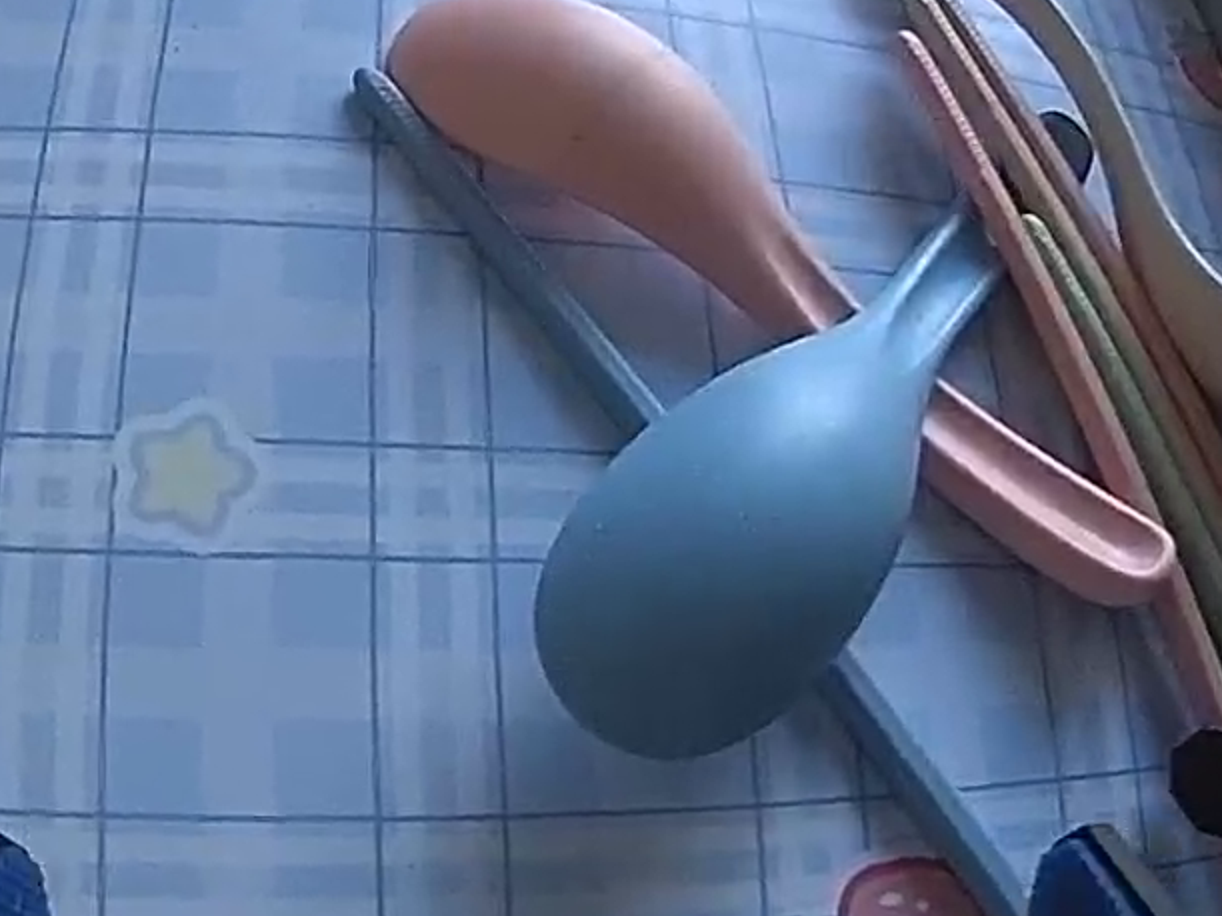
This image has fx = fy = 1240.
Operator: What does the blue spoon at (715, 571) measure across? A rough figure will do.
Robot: About 0.03 metres
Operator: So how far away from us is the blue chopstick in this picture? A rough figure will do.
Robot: About 0.18 metres
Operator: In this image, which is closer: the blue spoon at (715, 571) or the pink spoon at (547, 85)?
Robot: The blue spoon
